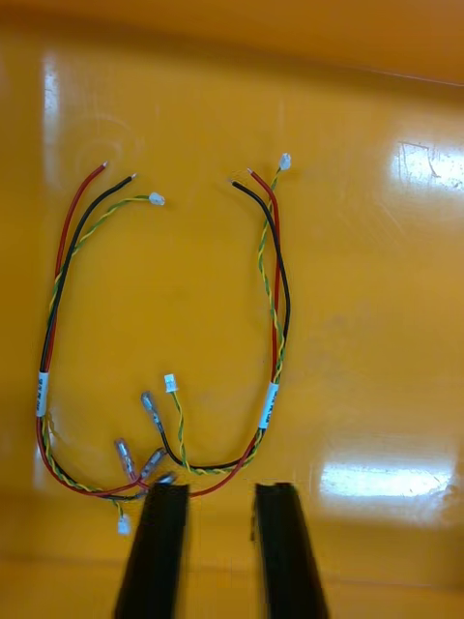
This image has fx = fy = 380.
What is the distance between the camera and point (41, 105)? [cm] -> 15.6 cm.
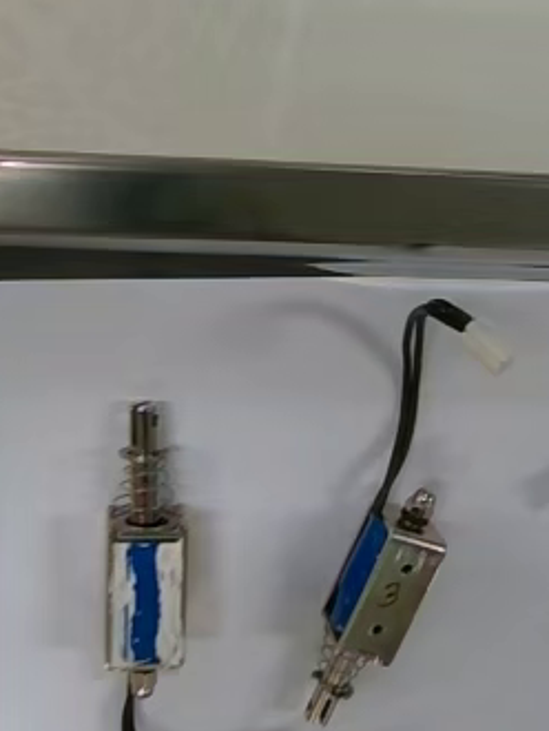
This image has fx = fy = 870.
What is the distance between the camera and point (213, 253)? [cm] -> 16.0 cm.
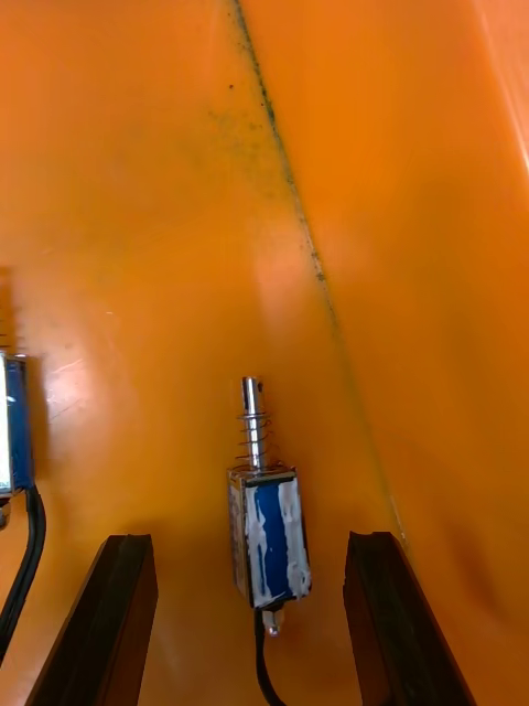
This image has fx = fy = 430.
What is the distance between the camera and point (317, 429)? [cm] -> 12.3 cm.
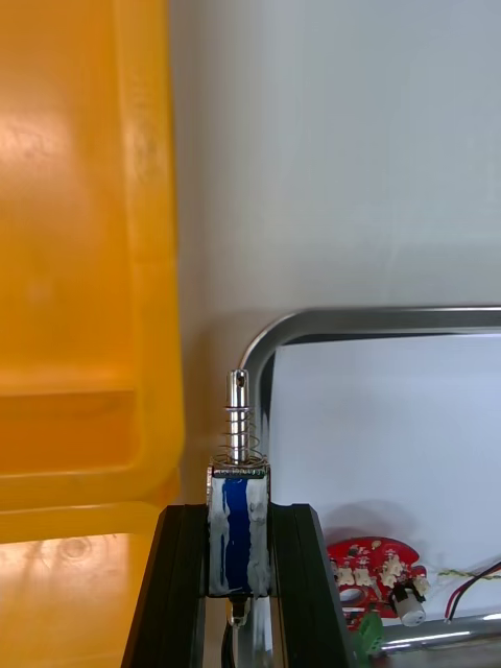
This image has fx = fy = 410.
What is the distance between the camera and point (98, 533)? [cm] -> 16.1 cm.
